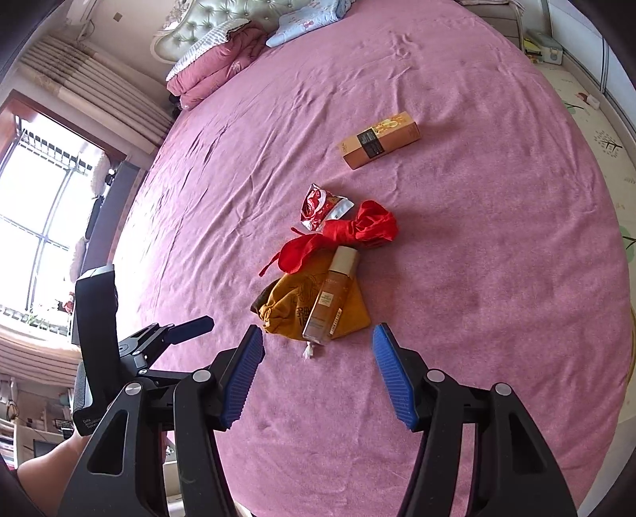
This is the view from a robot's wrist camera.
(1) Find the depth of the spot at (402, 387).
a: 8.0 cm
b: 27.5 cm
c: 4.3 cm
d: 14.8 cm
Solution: a
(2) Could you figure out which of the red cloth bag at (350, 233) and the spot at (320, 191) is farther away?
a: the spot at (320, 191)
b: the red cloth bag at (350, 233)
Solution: a
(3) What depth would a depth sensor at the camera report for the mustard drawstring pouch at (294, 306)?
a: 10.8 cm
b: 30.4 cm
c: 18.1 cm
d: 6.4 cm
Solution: b
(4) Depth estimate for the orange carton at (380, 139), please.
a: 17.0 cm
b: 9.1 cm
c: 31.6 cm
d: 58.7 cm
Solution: c
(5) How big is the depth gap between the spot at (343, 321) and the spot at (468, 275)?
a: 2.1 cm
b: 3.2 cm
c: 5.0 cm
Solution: c
